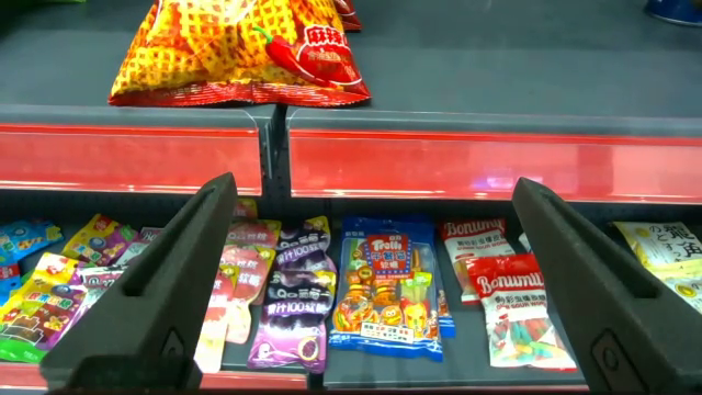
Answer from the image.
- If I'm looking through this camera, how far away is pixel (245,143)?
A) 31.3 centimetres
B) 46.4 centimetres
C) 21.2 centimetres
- C
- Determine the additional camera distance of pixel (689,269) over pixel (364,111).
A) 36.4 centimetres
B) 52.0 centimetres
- A
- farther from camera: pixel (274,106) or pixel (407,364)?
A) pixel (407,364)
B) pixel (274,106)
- A
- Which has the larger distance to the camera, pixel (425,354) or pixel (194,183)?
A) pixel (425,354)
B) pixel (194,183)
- A
